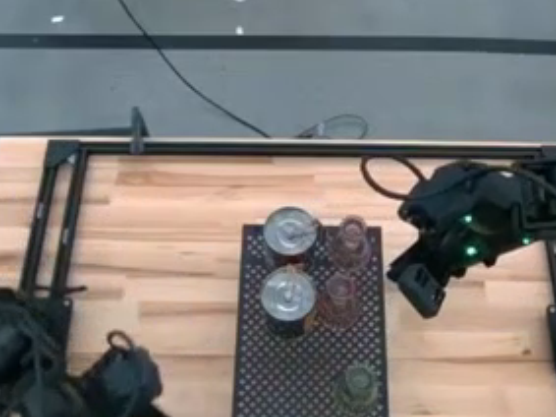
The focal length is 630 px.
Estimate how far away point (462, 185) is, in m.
0.599
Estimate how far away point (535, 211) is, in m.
0.596
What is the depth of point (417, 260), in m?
0.678
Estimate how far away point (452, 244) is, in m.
0.688
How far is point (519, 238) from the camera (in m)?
0.641
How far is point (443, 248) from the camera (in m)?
0.697
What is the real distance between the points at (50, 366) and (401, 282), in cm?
36.3
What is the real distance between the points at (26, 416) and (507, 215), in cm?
49.9
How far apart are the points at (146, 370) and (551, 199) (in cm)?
45.1
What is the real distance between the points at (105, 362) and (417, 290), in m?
0.382
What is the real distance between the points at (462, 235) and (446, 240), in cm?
1.8
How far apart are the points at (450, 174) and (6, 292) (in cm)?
65.9
